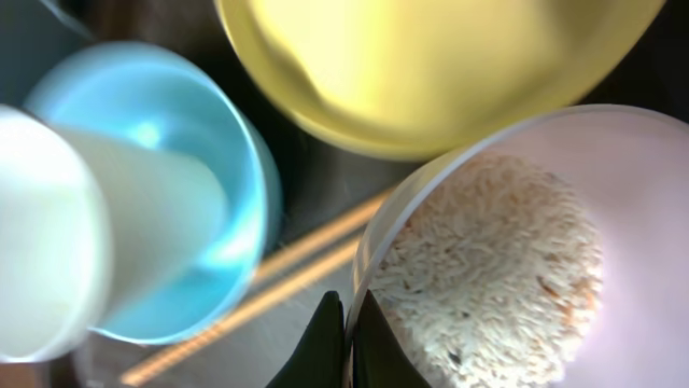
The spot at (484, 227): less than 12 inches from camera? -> Yes
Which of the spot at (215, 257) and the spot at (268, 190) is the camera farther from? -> spot at (215, 257)
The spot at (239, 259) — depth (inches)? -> 7.2
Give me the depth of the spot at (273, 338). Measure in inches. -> 7.2
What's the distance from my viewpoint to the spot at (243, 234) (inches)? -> 7.1
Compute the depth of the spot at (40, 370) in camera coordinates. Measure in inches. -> 8.1
